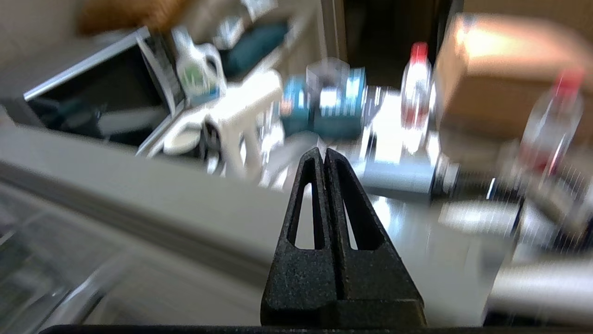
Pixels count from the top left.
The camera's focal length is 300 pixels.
distance from camera to the spot at x=526, y=283 (mm)	390
depth excess of the spot at x=258, y=95 over the spot at x=417, y=198 (mm)	171
distance the spot at x=526, y=283 to the spot at x=226, y=88 (mm)	1078
the spot at x=258, y=95 to the spot at x=417, y=198 dist (mm)	408
